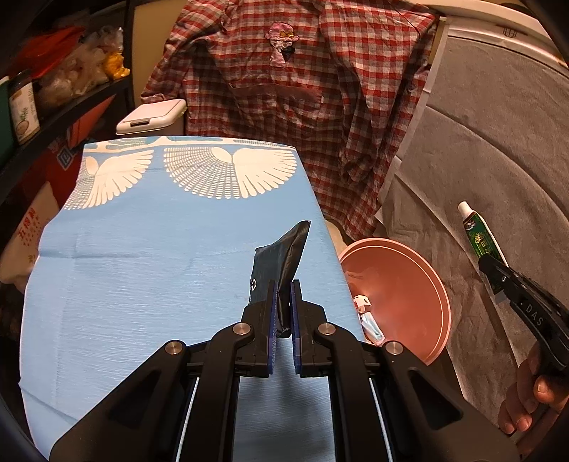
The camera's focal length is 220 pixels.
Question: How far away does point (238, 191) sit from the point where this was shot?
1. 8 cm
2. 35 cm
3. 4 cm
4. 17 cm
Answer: 2. 35 cm

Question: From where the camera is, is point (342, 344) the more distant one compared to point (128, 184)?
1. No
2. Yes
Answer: 1. No

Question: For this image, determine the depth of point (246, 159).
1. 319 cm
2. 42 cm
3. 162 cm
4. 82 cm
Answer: 2. 42 cm

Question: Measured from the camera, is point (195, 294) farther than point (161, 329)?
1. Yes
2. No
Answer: 1. Yes

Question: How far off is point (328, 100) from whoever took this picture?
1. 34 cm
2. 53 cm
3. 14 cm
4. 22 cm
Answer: 2. 53 cm

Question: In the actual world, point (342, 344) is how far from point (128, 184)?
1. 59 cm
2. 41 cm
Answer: 2. 41 cm

